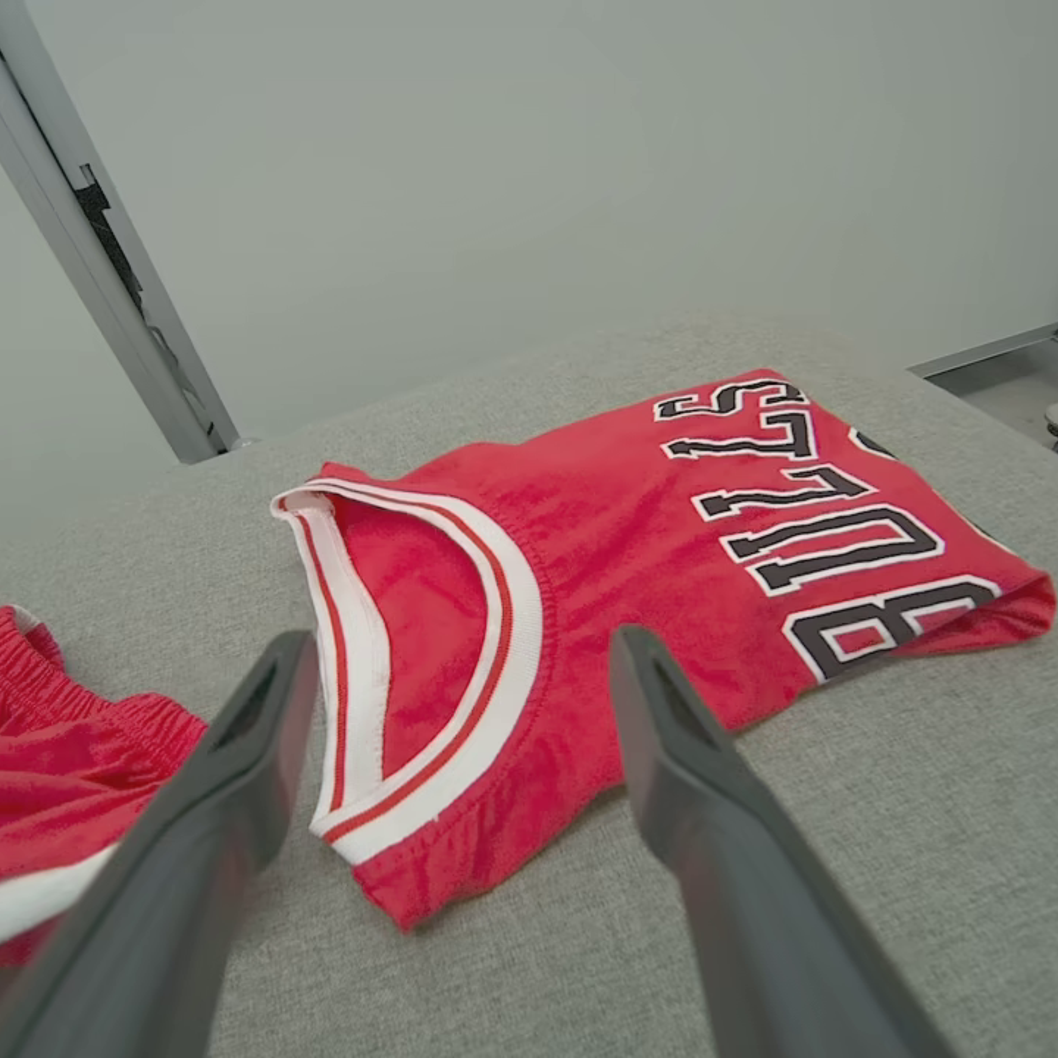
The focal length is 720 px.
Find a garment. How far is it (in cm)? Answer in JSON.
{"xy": [706, 516], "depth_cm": 23.2}
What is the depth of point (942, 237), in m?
0.755
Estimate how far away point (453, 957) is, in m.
0.183
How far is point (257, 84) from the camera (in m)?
0.564
